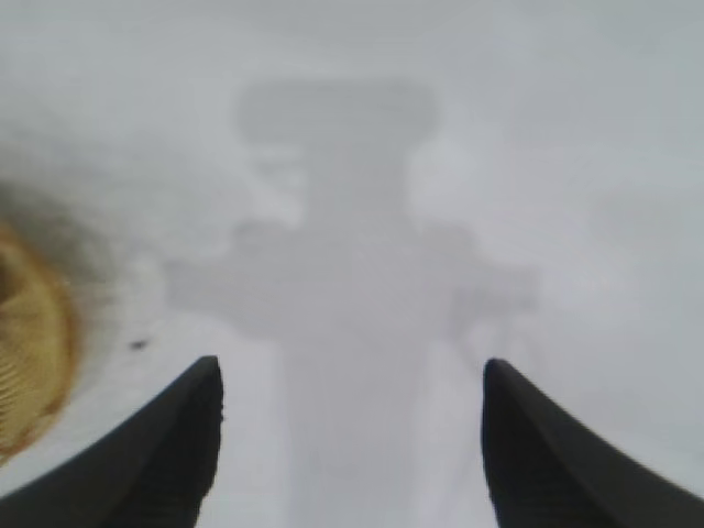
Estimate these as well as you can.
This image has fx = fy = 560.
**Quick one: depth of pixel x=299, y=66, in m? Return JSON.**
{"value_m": 0.241}

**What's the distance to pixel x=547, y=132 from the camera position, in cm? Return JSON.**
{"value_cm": 24.6}

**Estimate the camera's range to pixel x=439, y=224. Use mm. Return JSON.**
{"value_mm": 248}

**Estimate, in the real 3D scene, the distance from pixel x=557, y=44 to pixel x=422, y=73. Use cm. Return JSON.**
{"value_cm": 5.8}

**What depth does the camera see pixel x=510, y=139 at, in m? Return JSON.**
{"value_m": 0.245}

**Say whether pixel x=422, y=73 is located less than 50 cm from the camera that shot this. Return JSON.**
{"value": true}

